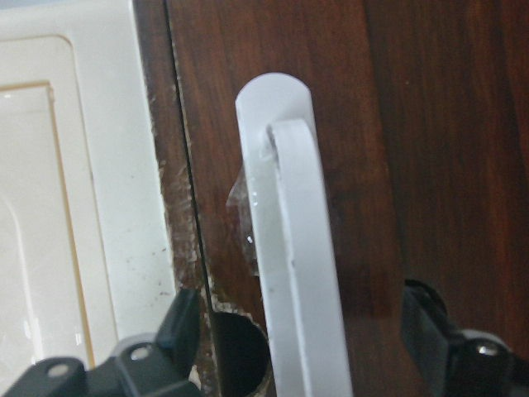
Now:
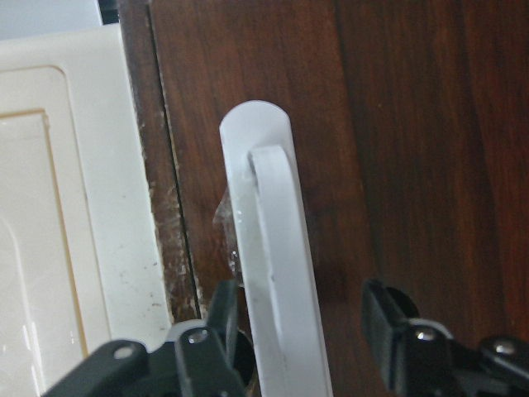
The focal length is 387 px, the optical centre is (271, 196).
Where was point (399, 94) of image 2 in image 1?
[429, 71]
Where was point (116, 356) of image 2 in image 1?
on the gripper
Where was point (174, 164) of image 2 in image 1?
[186, 141]
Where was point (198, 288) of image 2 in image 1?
[210, 276]
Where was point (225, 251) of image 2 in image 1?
[239, 237]
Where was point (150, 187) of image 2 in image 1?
[160, 166]
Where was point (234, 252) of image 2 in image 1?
[249, 238]
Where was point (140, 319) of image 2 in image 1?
[147, 308]
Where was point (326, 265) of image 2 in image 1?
[348, 253]
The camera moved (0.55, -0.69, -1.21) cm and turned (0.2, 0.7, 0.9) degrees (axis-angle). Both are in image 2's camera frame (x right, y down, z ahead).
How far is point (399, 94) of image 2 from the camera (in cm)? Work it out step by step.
Same point in image 1: (429, 71)
Lens distortion: small
Without the rotation = (429, 71) rotated by (-0.2, -0.7, -0.9) degrees = (421, 71)
Shift in y = 71 - 94 = -23 px
Pixels from centre = 71 - 196 = -125 px
Depth = (focal length * move down - pixels from centre * move ahead) / shift = (387 * (-0.69) - (-125) * (-1.21)) / (-23) = (-267.03 - 151.25) / (-23) = -418.28 / (-23) = 18.2 cm
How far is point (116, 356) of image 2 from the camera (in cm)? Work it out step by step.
Same point in image 1: it moves with the camera, so can't triangulate
Depth ≈ 9.8 cm
